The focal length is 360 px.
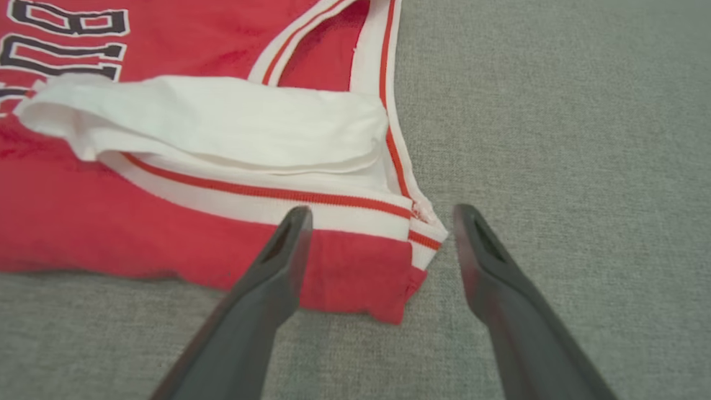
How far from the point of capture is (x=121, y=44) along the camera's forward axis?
176 mm

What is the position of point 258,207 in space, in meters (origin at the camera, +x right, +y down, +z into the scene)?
(-0.035, 0.003, 0.128)

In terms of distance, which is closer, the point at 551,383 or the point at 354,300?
the point at 551,383

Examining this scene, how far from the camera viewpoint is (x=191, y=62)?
0.559 ft

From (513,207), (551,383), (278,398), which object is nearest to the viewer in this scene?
(551,383)

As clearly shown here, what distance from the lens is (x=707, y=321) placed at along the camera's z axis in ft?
0.44

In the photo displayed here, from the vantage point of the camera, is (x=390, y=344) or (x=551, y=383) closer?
(x=551, y=383)

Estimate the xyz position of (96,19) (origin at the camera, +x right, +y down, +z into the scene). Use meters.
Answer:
(-0.137, -0.096, 0.182)

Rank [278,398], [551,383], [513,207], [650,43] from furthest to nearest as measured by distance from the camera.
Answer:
[650,43]
[513,207]
[278,398]
[551,383]

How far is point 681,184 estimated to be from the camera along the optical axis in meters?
0.16

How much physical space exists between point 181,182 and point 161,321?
0.05m

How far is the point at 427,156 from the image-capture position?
6.26 inches

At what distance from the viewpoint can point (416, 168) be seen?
15.6cm

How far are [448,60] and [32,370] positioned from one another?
21.9 cm

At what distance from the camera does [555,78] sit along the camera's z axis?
187 millimetres

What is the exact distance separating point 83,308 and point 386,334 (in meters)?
0.11

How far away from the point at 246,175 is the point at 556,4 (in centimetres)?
22.7

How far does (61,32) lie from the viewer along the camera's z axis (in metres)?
0.18

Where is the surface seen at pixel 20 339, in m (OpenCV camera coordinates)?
(-0.118, 0.049, 0.124)

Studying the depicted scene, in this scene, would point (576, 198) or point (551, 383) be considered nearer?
point (551, 383)

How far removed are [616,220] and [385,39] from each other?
0.14 meters

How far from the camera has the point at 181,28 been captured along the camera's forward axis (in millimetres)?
181
